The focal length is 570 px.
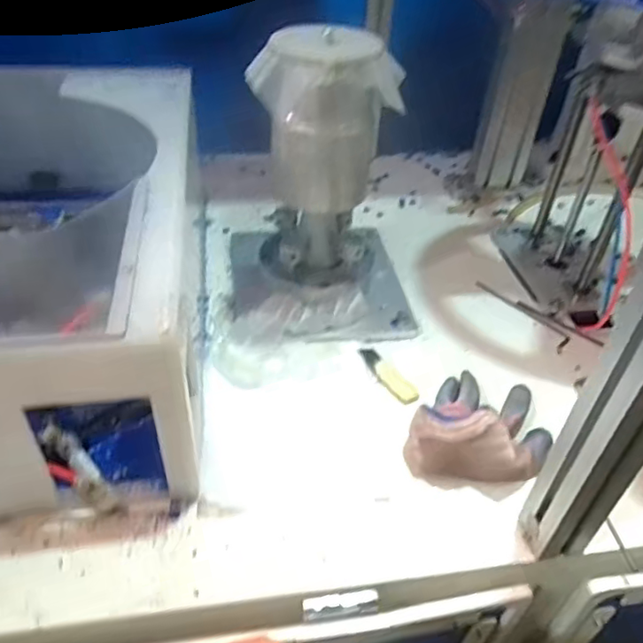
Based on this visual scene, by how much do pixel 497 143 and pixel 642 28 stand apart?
0.31 meters

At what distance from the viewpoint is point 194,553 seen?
0.46 meters

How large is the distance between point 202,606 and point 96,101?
0.59 meters

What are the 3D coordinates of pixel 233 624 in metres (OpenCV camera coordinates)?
(-0.067, 0.230, 0.432)

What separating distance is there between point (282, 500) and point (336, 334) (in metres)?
0.21

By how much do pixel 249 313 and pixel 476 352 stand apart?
0.26 meters

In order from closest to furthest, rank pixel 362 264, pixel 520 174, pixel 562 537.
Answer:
pixel 562 537
pixel 362 264
pixel 520 174

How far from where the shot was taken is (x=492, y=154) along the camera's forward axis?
2.958 feet

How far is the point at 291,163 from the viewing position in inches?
23.11

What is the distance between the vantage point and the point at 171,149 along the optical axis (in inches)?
23.23

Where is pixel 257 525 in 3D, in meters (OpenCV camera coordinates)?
(-0.054, 0.171, 0.477)

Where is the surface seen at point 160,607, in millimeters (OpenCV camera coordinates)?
(-120, 213, 425)

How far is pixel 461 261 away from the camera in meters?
0.80

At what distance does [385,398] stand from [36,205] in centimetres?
59.8

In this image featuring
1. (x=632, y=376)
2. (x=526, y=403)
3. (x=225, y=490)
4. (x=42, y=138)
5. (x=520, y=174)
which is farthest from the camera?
(x=520, y=174)

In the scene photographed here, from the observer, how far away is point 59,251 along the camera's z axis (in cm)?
68.5

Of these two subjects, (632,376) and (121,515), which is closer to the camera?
(632,376)

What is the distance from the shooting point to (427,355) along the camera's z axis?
642 millimetres

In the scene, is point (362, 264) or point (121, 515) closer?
point (121, 515)

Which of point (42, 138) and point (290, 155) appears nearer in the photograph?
point (290, 155)

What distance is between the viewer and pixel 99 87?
72.3cm

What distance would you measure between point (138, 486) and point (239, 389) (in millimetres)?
131

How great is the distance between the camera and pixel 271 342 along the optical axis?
61.9 cm
